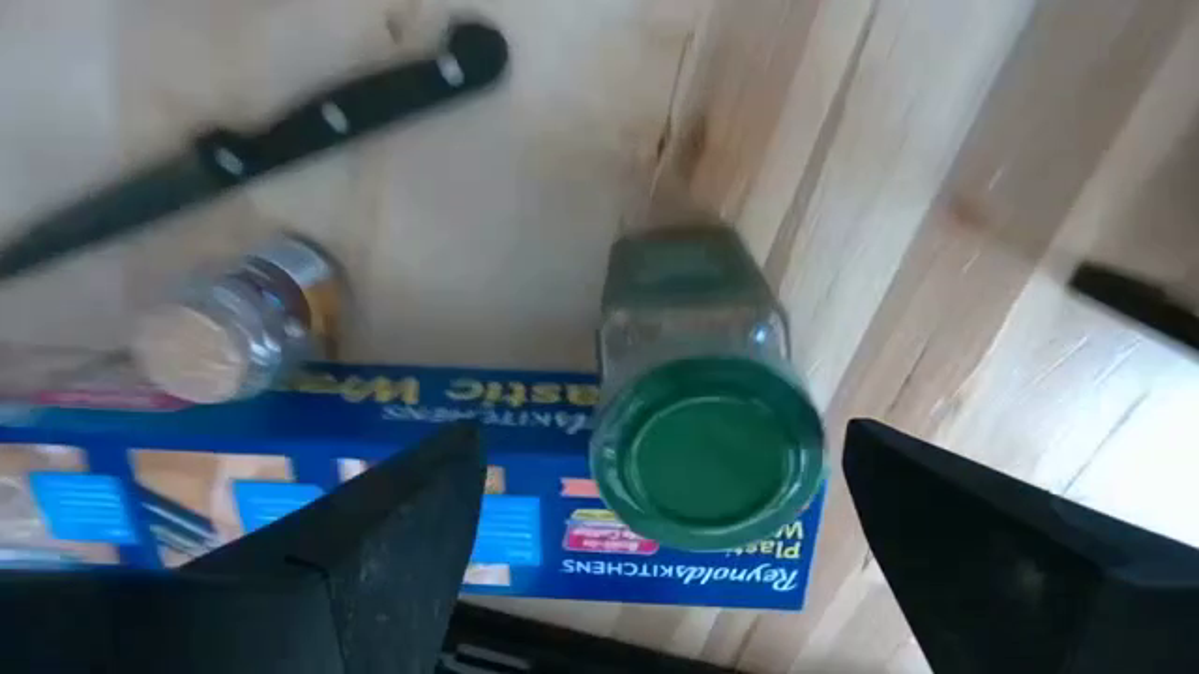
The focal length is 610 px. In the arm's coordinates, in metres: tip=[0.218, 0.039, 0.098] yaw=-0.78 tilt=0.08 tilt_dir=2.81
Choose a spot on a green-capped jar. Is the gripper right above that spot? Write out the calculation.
Green-capped jar: pixel (709, 450)
Spot straight below the gripper: (669, 436)
Offset right in the image ≈ 0.008 m
Offset up in the image ≈ -0.004 m
Image right, in the arm's axes = (cos(yaw), sin(yaw)) = (cos(-0.78), sin(-0.78)) = (0.711, -0.703)
Image up, in the arm's axes = (-sin(yaw), cos(yaw)) = (0.703, 0.711)
Move = offset right * image right + offset up * image up = 0.008 * (0.711, -0.703) + (-0.004) * (0.703, 0.711) = (0.003, -0.008) m
Goal = tip + move = (0.218, 0.039) + (0.003, -0.008) = (0.221, 0.031) m
Distance to move = sqrt(0.003^2 + (-0.008)^2) = 0.009 m
Lined up (within 0.02 m)? 0.009 < 0.02, so yes
